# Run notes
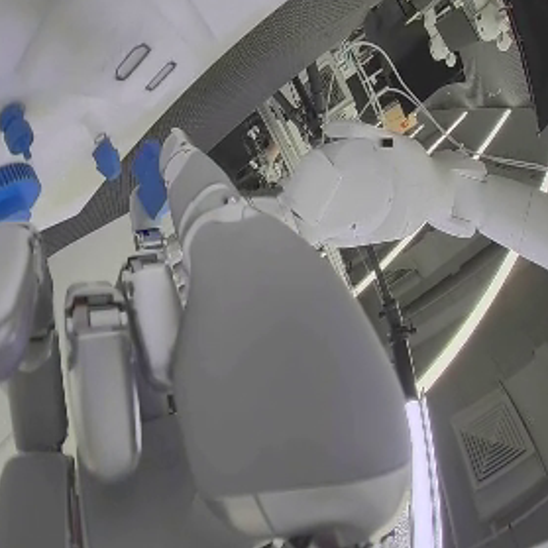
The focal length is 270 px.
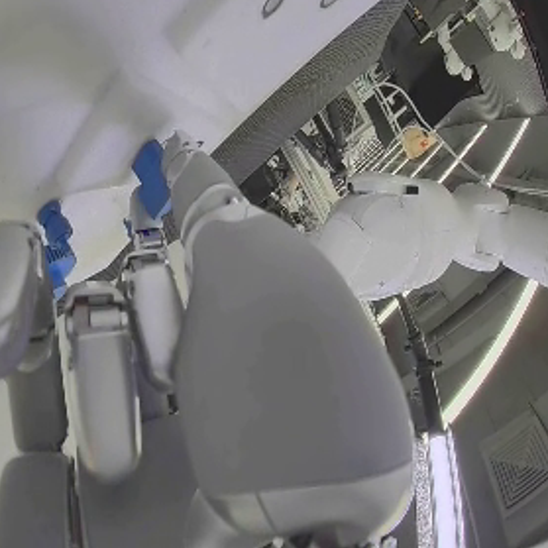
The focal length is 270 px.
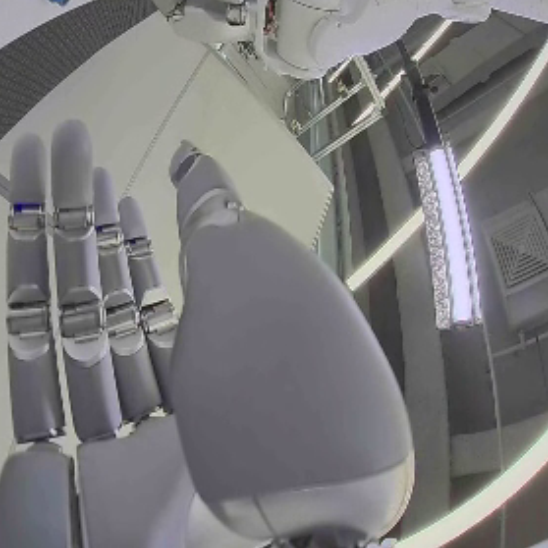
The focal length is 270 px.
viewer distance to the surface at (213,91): 119.7 centimetres.
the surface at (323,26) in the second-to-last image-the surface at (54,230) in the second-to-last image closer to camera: The surface at (54,230) in the second-to-last image.
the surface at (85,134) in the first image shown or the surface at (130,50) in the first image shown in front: The surface at (130,50) in the first image shown.
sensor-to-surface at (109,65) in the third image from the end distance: 10.5 centimetres.
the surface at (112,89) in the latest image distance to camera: 90.4 centimetres.
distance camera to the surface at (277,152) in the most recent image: 145.4 centimetres.
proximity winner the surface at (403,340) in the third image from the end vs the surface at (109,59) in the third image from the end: The surface at (109,59) in the third image from the end.
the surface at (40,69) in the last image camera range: 19.7 centimetres.
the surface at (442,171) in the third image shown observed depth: 62.9 centimetres.
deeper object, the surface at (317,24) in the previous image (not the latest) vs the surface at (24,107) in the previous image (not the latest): The surface at (317,24) in the previous image (not the latest).
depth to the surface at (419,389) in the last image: 229.7 centimetres.
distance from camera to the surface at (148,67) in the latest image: 98.8 centimetres.
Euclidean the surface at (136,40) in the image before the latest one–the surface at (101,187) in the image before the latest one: 8.4 centimetres.
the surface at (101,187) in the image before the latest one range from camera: 12.2 centimetres.
